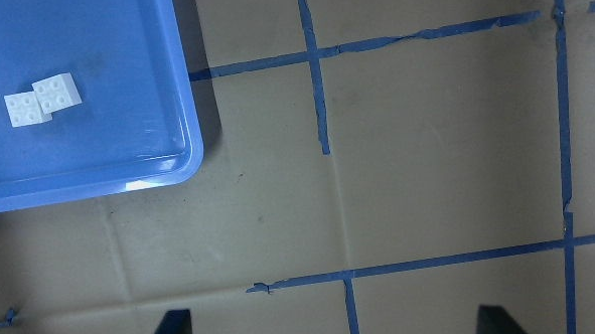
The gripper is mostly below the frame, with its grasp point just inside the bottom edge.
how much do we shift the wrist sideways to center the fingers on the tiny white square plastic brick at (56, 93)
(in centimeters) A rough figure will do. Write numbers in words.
Left by twenty-five centimetres.
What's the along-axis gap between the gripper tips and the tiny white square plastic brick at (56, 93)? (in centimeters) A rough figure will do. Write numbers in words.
Thirty-one centimetres.
